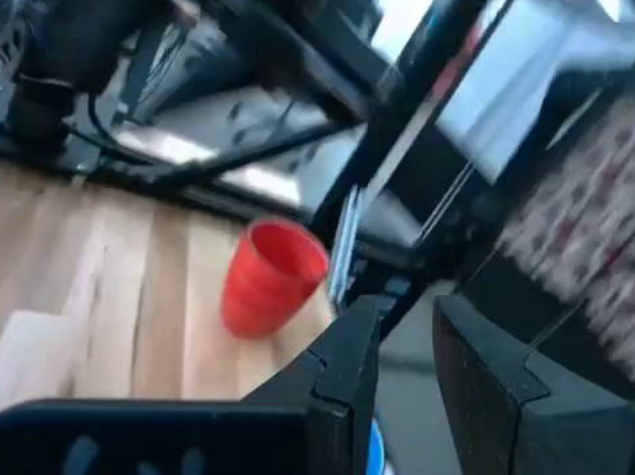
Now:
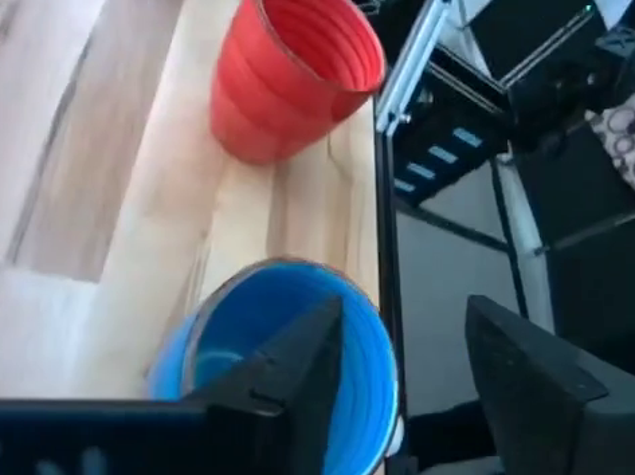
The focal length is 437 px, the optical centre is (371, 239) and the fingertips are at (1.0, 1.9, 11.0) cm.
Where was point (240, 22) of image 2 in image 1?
[240, 257]
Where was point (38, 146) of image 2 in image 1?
[128, 361]
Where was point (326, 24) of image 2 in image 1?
[288, 246]
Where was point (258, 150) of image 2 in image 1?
[259, 329]
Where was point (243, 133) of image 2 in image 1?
[249, 321]
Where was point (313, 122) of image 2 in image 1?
[291, 304]
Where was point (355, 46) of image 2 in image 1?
[307, 253]
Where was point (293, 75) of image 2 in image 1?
[275, 279]
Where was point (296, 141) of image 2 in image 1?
[282, 318]
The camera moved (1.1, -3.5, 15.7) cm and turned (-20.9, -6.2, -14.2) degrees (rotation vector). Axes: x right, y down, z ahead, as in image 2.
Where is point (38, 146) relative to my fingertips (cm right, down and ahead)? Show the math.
In image 1: (128, 361)
Lens distortion: small
Corrected for the turn = (128, 361) rotated by (20.9, 6.2, 14.2) degrees = (187, 144)
Disparity in x = 187 - 38 = 149 px
Pixels from centre = 187 - 371 = -184 px
Depth = (focal length · move right - pixels from centre · move ahead) / disparity = (437 · 1.1 - (-184) · 15.7) / 149 = (480.7 - (-2888.8)) / 149 = 3369.5 / 149 = 22.6 cm
Right of the camera ≈ -17.5 cm
Down from the camera ≈ -4.9 cm
Offset = (right, down, depth) - fingertips = (-17.5, -4.9, 22.6) - (1.0, 1.9, 11.0) = (-18.5, -6.8, 11.6) cm
If I closed now, would that point be between the fingertips? no
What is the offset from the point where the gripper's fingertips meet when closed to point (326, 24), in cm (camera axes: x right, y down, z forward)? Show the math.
In image 1: (288, 246)
Lens distortion: small
Corrected for the turn = (288, 246) rotated by (20.9, 6.2, 14.2) degrees = (354, 66)
Disparity in y = 66 - 24 = 42 px
Pixels from centre = 66 - 239 = -173 px
Depth = (focal length · move down - pixels from centre · move ahead) / disparity = (437 · (-3.5) - (-173) · 15.7) / 42 = (-1529.5 - (-2716.1)) / 42 = 1186.6 / 42 = 28.3 cm
Right of the camera = (x - centre x) · depth / focal length = (326 - 371) · 28.3 / 437 = -2.9 cm
Down from the camera = (y - centre y) · depth / focal length = (24 - 239) · 28.3 / 437 = -13.9 cm
Offset = (right, down, depth) - fingertips = (-2.9, -13.9, 28.3) - (1.0, 1.9, 11.0) = (-3.9, -15.8, 17.3) cm
If I closed now, would that point be between the fingertips? no
